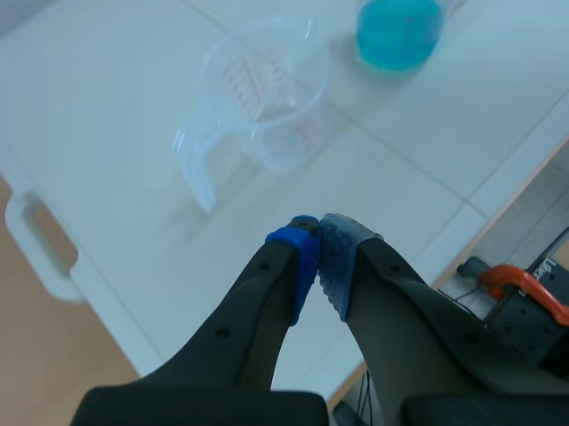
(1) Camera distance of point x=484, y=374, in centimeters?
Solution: 6 cm.
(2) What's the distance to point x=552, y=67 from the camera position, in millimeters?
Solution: 310 mm.
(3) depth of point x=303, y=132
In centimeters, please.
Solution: 27 cm.
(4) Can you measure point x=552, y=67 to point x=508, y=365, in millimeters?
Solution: 357 mm.
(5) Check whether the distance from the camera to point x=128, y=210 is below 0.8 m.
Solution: Yep.
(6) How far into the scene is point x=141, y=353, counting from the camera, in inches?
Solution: 11 in.
